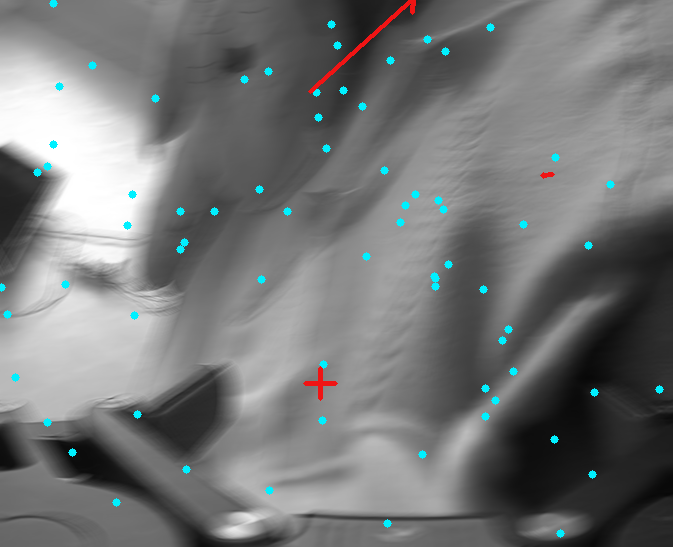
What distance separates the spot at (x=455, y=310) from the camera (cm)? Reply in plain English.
The spot at (x=455, y=310) is at a depth of 18.5 cm.
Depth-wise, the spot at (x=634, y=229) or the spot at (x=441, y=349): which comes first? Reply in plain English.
Comparing the spot at (x=634, y=229) with the spot at (x=441, y=349), the nearer to the camera is the spot at (x=634, y=229).
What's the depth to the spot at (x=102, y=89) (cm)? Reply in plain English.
The camera is separated from the spot at (x=102, y=89) by 240.0 cm.
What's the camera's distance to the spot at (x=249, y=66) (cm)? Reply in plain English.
The spot at (x=249, y=66) sits 63.3 cm from the camera.
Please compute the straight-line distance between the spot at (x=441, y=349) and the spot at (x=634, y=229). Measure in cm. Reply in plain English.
The segment joining the spot at (x=441, y=349) and the spot at (x=634, y=229) has a length of 7.7 cm.
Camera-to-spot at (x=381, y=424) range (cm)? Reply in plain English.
The camera sees the spot at (x=381, y=424) at a depth of 16.3 cm.
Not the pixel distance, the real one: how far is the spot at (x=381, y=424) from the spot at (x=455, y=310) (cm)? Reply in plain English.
distance from the spot at (x=381, y=424) to the spot at (x=455, y=310) is roughly 4.9 cm
